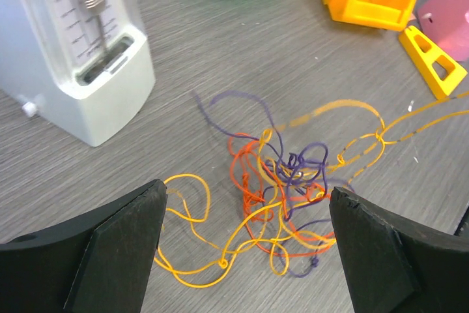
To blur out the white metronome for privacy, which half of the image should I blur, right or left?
Left
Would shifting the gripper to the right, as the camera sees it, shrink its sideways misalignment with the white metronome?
No
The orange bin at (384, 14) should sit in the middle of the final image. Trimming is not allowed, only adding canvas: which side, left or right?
Right
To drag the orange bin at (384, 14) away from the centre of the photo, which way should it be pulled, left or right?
Right
